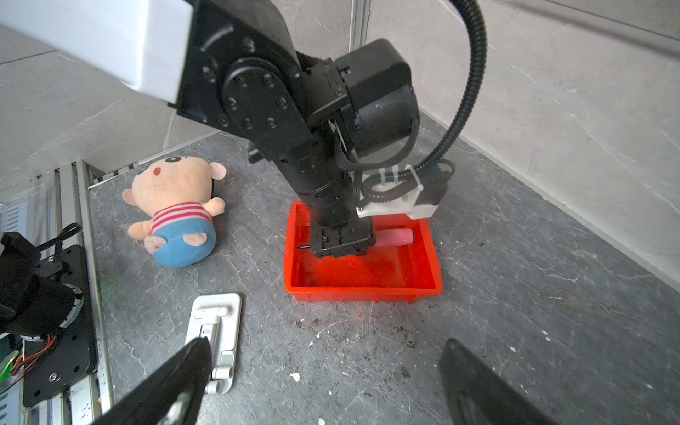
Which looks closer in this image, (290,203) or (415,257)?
(415,257)

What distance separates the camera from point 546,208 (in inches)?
16.65

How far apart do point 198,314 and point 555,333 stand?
0.48 metres

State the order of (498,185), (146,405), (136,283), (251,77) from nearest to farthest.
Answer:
(146,405), (251,77), (136,283), (498,185)

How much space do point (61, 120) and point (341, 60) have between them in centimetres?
58.1

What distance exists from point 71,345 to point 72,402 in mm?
63

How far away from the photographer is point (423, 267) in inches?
12.88

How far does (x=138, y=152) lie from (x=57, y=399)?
1.474 ft

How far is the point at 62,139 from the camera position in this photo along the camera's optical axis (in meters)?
0.46

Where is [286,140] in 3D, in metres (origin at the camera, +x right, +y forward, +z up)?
(-0.027, 0.161, 0.046)

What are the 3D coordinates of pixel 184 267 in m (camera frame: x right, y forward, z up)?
(-0.221, 0.373, -0.080)

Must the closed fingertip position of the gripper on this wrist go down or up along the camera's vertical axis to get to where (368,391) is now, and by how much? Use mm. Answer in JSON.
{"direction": "down", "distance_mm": 151}

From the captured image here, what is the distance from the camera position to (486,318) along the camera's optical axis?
327 mm

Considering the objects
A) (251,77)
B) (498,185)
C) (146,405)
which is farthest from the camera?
(498,185)

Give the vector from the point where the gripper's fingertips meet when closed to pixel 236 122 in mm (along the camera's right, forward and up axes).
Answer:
(-52, 49, 101)

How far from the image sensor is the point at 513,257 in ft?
1.23

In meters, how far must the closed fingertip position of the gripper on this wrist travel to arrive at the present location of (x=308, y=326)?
0.25

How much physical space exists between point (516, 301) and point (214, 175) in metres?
0.50

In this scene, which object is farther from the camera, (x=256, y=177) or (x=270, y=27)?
(x=256, y=177)

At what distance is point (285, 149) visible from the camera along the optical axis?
0.546 feet

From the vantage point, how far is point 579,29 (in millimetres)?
345

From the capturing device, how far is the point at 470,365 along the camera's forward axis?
7.3cm

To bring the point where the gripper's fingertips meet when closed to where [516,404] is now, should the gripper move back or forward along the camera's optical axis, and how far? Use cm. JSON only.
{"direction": "back", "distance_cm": 3.5}

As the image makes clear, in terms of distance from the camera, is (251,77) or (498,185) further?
(498,185)

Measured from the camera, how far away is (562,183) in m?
0.43

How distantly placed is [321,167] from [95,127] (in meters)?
0.56

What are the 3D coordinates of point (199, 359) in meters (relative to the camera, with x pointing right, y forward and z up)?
(-0.045, 0.086, -0.049)
